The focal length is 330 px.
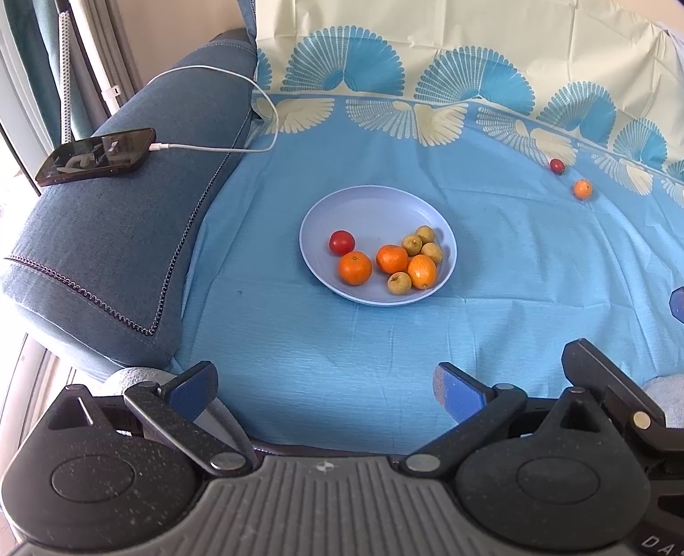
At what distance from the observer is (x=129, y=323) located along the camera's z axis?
0.259 metres

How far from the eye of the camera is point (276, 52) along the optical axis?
543mm

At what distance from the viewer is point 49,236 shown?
0.717 ft

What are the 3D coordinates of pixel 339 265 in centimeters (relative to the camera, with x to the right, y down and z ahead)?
(-0.3, -1.3, 36.8)

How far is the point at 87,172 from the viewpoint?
0.855ft

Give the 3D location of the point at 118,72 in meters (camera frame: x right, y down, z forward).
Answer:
(-0.625, -0.593, 0.643)

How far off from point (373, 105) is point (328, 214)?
0.339 metres

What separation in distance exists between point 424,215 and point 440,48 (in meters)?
0.410

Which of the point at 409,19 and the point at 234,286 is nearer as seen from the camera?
the point at 234,286

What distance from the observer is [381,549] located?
0.037 meters

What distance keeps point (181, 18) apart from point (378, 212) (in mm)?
807

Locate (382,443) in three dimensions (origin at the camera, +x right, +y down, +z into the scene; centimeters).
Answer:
(3.9, 15.5, 28.4)

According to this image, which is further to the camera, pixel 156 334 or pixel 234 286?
pixel 234 286

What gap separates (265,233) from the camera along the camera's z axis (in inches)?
16.67

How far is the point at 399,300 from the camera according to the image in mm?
361

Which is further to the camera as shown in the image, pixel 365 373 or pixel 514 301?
pixel 514 301

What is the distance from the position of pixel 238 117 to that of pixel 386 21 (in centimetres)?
35.5

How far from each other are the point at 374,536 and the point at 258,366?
30.0cm

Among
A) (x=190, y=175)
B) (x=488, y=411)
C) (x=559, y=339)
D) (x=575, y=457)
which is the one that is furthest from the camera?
(x=190, y=175)

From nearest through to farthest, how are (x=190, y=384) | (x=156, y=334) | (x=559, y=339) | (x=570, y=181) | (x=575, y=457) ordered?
(x=575, y=457), (x=190, y=384), (x=156, y=334), (x=559, y=339), (x=570, y=181)

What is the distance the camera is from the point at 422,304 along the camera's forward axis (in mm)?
365

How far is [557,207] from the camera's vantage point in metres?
0.471

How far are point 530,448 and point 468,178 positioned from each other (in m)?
0.517
